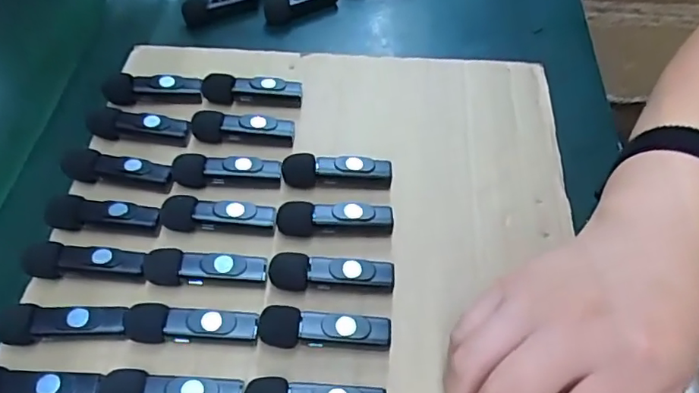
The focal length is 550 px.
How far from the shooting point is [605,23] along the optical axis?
0.778 meters

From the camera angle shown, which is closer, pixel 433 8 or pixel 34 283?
pixel 34 283

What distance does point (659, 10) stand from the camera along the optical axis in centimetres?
77.7

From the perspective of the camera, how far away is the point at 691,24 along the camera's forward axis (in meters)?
0.785

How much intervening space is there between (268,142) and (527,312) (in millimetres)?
193

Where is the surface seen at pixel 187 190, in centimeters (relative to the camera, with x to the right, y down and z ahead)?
(-9.8, -0.4, 32.7)

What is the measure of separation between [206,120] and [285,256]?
0.114 metres

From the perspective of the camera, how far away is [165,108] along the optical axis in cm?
36.9

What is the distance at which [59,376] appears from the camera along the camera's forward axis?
245 millimetres

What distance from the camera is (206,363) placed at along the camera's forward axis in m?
0.266

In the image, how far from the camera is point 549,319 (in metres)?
0.216

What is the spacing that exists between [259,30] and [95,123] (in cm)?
18.3

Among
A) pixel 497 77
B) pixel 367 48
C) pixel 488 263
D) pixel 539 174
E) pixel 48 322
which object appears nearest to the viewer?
pixel 48 322

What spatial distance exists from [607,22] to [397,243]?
2.078 ft

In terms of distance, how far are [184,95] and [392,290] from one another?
0.631ft

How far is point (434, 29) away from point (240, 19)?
0.539 ft

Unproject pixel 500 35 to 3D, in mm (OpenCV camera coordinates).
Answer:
(125, -134, 466)

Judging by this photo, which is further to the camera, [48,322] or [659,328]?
[48,322]

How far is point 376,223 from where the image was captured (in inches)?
11.95

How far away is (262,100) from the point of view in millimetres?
365

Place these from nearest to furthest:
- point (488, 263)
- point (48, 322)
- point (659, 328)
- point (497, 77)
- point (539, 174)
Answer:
point (659, 328), point (48, 322), point (488, 263), point (539, 174), point (497, 77)

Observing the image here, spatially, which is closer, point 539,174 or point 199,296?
point 199,296

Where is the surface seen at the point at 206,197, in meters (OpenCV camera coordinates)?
(-0.086, 0.001, 0.329)
